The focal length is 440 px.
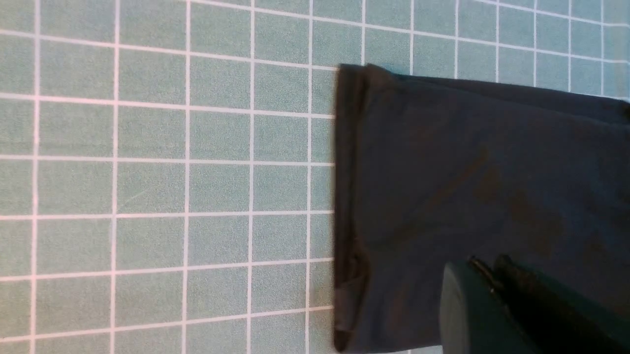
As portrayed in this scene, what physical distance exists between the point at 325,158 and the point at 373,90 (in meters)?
0.07

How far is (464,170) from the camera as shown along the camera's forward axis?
1.331 ft

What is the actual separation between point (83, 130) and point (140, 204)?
0.203 ft

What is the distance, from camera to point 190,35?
0.33 metres

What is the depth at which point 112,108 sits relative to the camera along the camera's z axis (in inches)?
12.13

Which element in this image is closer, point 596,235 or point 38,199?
point 38,199

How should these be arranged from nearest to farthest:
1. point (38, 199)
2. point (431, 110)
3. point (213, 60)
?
point (38, 199) → point (213, 60) → point (431, 110)

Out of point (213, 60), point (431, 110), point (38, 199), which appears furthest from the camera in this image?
point (431, 110)

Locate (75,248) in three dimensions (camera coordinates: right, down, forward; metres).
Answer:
(-0.162, 0.045, 0.300)

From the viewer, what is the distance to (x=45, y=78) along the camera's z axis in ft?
0.96

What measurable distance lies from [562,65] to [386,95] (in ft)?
0.73

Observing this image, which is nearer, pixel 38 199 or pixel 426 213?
pixel 38 199

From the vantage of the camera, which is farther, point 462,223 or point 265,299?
point 462,223

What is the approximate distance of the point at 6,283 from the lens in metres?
0.29

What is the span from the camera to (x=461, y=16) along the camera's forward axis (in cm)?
41.9

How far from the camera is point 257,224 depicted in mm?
347

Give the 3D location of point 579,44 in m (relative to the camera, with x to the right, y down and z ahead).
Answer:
(0.280, -0.148, 0.477)

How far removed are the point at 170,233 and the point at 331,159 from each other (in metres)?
0.14

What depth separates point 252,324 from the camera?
34.7cm

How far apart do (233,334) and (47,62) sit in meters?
0.23

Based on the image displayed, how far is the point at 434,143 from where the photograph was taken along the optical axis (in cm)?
39.3

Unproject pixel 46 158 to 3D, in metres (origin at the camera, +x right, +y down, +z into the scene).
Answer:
(-0.178, -0.016, 0.294)

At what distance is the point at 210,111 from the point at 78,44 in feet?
0.31
